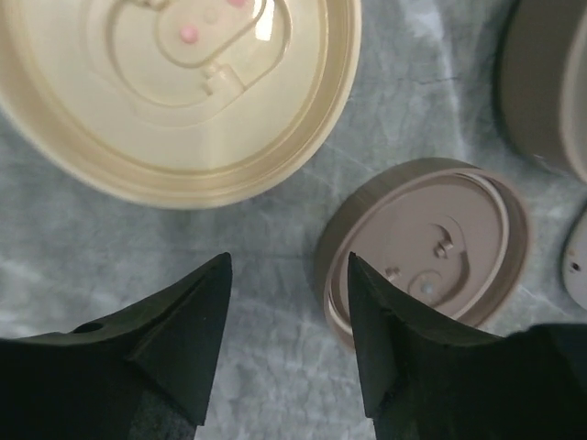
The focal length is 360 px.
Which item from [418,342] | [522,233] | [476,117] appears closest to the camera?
[418,342]

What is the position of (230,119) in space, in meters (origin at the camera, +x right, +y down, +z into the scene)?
(-0.026, -0.037, 0.135)

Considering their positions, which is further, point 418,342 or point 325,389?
point 325,389

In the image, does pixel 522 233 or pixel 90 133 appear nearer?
pixel 90 133

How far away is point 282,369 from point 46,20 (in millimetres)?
192

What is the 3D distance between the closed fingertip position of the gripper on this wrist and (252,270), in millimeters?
33

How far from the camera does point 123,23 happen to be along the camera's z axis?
0.116 m

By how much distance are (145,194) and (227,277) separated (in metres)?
0.044

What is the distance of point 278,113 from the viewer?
138 mm

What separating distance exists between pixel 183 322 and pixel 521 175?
0.611ft

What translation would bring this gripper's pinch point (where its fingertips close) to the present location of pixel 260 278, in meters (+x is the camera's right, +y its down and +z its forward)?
(-0.015, 0.011, 0.030)

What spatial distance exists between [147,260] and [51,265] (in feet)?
0.124

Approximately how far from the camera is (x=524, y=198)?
200 millimetres

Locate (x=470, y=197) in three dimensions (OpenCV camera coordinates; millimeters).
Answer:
(86, -10, 181)

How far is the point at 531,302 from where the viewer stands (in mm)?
242

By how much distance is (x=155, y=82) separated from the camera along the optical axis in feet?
0.412

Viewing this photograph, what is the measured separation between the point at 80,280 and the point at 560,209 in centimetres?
25.8

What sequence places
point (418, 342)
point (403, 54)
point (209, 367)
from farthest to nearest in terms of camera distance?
point (403, 54)
point (209, 367)
point (418, 342)

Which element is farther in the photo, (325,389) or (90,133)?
(325,389)

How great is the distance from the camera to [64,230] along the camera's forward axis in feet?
0.478

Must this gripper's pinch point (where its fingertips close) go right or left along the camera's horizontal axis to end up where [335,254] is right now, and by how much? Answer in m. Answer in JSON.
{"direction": "right", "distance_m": 0.022}

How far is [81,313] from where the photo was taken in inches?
6.42

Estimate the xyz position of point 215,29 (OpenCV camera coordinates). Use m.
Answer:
(-0.029, -0.065, 0.124)

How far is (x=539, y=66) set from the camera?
0.136 metres

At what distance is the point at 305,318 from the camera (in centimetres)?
19.7

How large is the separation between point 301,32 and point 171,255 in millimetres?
107

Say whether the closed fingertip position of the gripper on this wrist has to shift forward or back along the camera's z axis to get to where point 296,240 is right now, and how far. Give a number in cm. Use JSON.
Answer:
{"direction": "forward", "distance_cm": 2.5}
